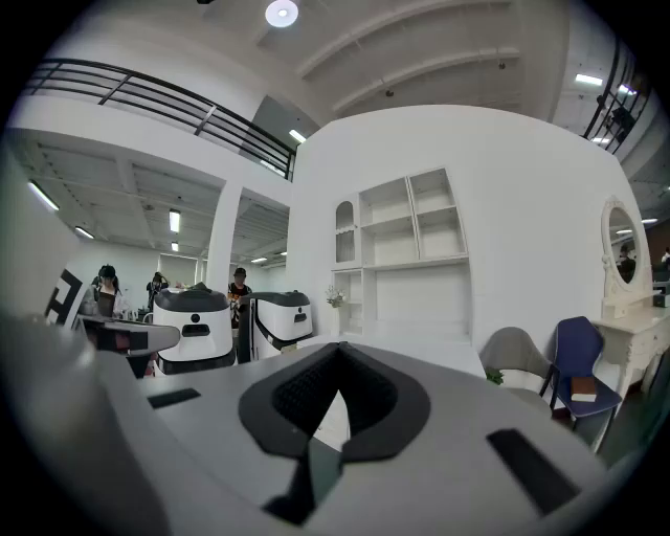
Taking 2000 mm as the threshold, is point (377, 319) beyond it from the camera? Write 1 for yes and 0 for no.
0
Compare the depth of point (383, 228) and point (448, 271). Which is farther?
Point (383, 228)
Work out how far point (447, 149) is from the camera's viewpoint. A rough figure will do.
1046 mm
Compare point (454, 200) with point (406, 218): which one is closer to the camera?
Point (454, 200)
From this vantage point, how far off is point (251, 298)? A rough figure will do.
1345 mm
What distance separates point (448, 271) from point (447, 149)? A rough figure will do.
1092 mm
